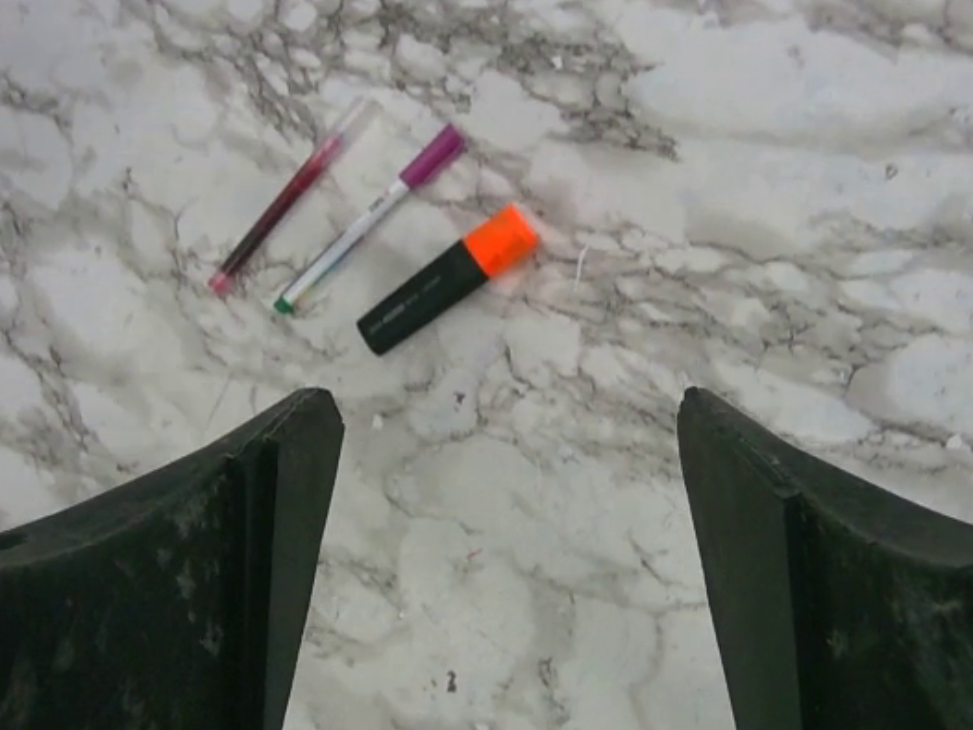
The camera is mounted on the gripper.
How wide does the hand have to open to take the bright orange cap @ (504, 239)?
a) 31 millimetres b) 59 millimetres
a
What is the depth value of the magenta-purple cap @ (446, 143)?
a) 119 millimetres b) 218 millimetres c) 401 millimetres d) 65 millimetres
c
Range to the bright orange cap @ (504, 239)?
a) 208 millimetres b) 373 millimetres c) 1204 millimetres d) 670 millimetres
b
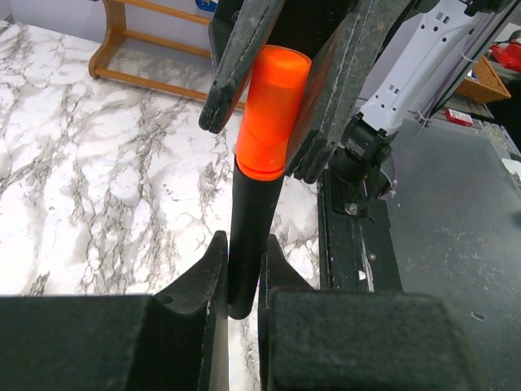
What is the depth value of the bright orange cap @ (281, 68)?
a) 82 millimetres b) 44 millimetres
a
